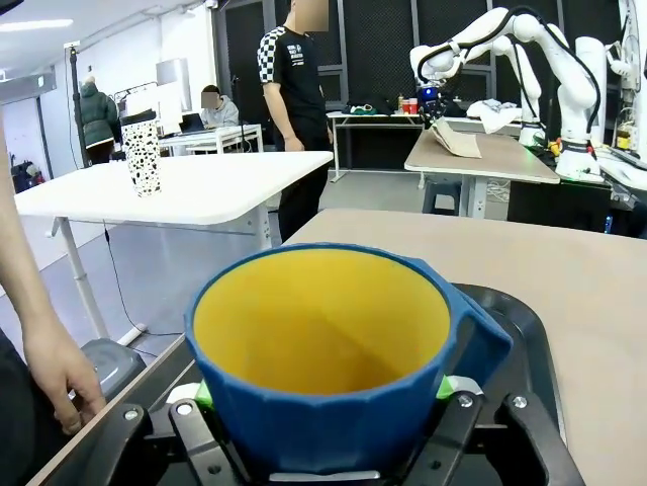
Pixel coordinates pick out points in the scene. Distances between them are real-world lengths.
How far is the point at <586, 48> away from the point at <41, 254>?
577 centimeters

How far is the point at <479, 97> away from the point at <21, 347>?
468 centimeters

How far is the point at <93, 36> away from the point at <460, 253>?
673 centimeters

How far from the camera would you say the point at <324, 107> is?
189 centimeters

